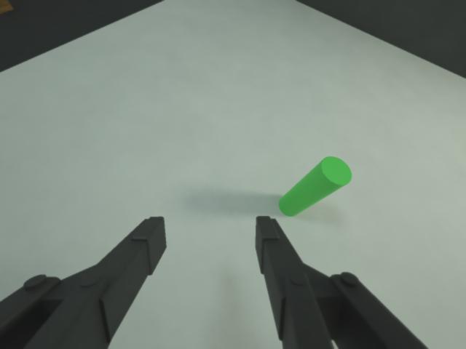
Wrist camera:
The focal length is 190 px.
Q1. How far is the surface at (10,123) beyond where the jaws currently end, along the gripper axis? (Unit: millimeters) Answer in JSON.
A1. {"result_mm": 137}

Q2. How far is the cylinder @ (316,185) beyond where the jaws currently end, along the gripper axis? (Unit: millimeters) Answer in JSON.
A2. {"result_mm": 59}

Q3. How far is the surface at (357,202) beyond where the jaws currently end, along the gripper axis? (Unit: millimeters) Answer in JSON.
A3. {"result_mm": 137}

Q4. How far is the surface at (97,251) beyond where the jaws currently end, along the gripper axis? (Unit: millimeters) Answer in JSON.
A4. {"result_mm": 64}

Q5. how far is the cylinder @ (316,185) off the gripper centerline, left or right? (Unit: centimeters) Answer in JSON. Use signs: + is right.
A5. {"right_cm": 8.1}

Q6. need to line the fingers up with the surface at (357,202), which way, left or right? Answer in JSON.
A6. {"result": "right"}

